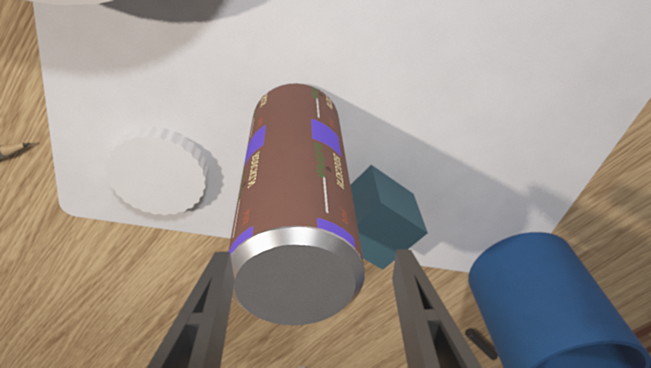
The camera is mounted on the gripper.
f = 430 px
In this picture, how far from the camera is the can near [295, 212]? 15.5 centimeters
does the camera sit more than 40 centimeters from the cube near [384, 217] no
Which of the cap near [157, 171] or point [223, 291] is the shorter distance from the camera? point [223, 291]
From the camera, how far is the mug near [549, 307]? 28.4 centimeters
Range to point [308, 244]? 14.8 centimeters
